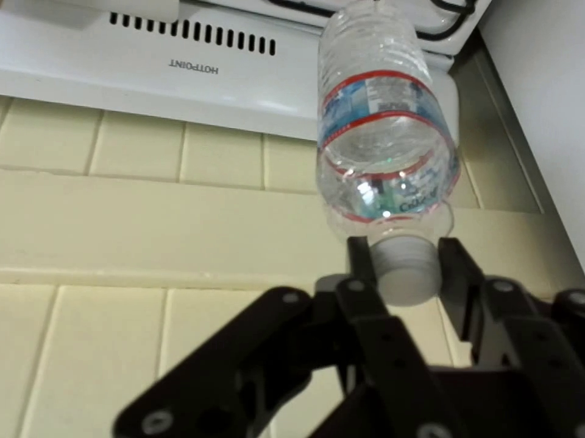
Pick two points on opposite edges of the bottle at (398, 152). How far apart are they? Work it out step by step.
Actual span ≈ 6.0 cm
Opposite edges: (318, 151), (455, 153)
Apparent span = √((455 - 318)² + (153 - 151)²) = 137 px
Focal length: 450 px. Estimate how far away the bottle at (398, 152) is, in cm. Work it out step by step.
Distance from the camera = focal length · actual span / apparent span = 450 · 6.0 / 137 = 19.7 cm
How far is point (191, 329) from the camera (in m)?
0.36
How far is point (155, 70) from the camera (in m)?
0.42
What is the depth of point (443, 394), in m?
0.08
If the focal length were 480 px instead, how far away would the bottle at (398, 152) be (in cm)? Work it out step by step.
Distance from the camera = focal length · actual span / apparent span = 480 · 6.0 / 137 = 21.0 cm
